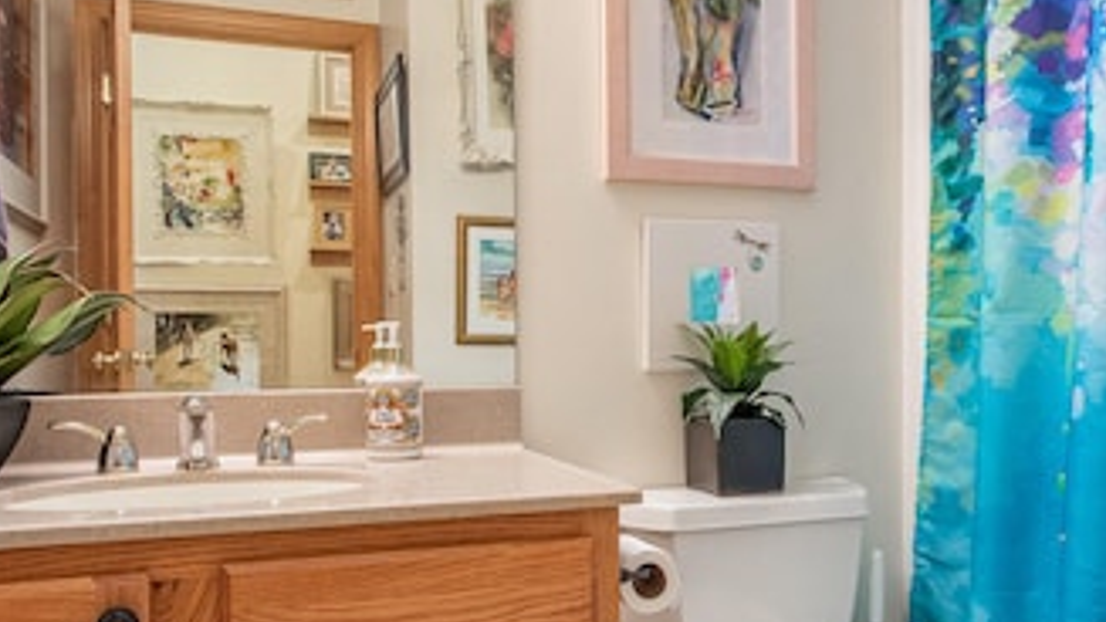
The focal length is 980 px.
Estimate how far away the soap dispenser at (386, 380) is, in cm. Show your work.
Endpoints: (388, 320), (392, 457)
Real size ≈ 20.5 cm
Size in the image = √((392 − 388)² + (457 − 320)²) = 137 px
Distance from the camera = focal length × real size / size in the image = 980 × 20.5 / 137 = 146.6 cm
